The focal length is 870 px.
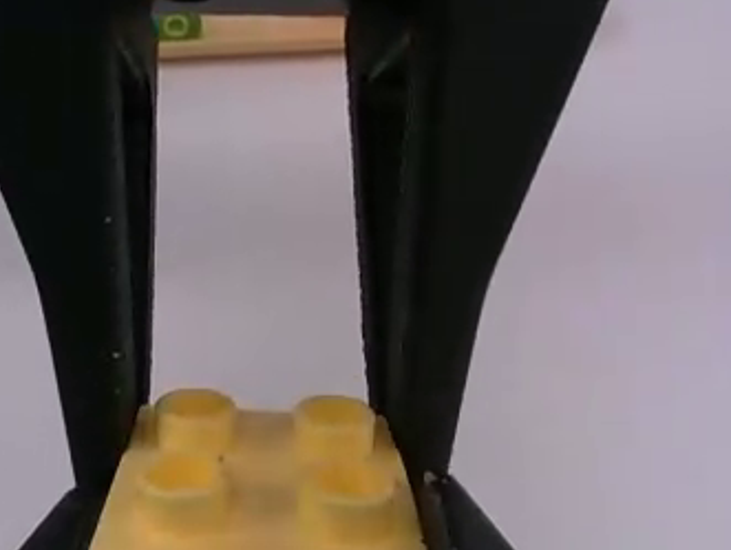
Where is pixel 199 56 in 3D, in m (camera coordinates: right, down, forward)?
(-0.093, -0.123, 0.474)

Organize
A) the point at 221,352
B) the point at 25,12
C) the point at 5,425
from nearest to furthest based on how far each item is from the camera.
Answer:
1. the point at 25,12
2. the point at 5,425
3. the point at 221,352

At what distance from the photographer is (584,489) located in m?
0.334

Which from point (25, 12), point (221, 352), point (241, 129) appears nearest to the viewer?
point (25, 12)

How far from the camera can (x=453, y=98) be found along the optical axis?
8.8 centimetres

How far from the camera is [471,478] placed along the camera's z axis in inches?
13.06

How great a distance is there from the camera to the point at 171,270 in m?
0.379

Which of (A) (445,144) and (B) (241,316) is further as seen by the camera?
(B) (241,316)

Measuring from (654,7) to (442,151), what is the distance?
1.659 ft

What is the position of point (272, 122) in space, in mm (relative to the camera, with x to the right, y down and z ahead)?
(-49, -80, 447)

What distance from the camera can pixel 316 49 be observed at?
480 mm

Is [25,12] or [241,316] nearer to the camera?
[25,12]

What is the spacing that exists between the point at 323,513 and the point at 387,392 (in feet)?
0.082

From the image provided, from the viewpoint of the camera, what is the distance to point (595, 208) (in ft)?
1.402

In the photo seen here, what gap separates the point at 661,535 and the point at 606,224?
14.9cm

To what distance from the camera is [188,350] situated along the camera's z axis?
1.163 ft

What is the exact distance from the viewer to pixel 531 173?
0.305 feet

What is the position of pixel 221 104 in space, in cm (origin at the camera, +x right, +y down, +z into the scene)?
(-7.7, -9.1, 45.3)

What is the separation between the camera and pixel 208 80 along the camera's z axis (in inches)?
18.27

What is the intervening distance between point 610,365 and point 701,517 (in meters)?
0.066

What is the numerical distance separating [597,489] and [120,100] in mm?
286

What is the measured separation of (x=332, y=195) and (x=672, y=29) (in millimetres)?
249

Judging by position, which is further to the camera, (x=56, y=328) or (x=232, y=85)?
(x=232, y=85)
